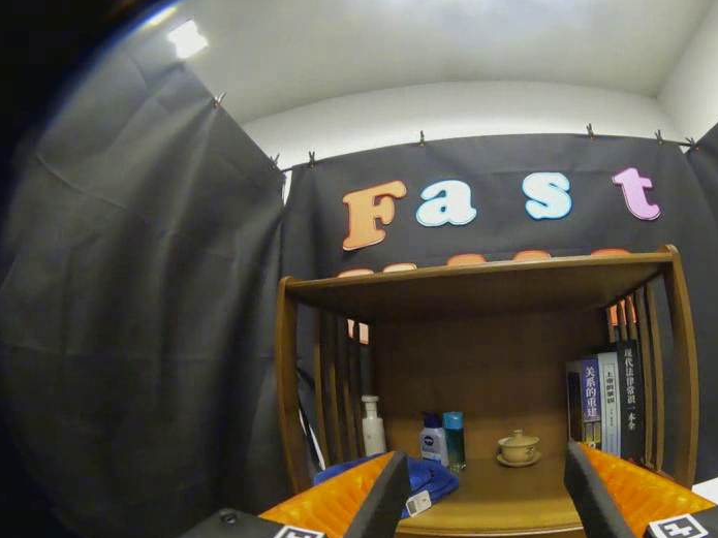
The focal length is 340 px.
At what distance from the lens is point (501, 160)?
133.4cm

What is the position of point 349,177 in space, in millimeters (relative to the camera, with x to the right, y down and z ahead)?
(-71, -492, 1560)

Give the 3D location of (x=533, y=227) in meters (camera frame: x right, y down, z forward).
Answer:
(0.640, -0.197, 1.148)

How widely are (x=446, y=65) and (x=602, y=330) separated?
2.232 meters

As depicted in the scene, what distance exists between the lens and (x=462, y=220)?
4.113 ft

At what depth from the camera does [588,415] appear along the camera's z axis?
1.360ft

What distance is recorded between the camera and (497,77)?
1942mm

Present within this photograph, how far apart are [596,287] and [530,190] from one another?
0.892m

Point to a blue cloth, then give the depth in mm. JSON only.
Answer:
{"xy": [423, 476], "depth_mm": 414}

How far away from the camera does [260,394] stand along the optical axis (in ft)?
3.914

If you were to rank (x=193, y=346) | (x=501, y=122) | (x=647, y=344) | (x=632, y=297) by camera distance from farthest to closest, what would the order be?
(x=501, y=122), (x=193, y=346), (x=632, y=297), (x=647, y=344)

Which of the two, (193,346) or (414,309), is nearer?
(414,309)

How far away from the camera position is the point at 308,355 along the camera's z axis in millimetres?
1324

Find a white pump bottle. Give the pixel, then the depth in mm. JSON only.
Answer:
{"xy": [373, 425], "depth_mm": 648}

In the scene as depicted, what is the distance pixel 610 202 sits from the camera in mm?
1091

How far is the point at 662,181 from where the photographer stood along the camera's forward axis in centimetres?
104.6

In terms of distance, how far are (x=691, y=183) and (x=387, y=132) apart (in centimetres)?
164.4

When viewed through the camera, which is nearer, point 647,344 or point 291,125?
point 647,344

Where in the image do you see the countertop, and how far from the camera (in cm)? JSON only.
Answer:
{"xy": [492, 499], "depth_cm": 39.2}

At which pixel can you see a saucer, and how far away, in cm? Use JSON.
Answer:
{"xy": [519, 461], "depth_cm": 51.7}

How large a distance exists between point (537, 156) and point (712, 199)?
0.957 meters
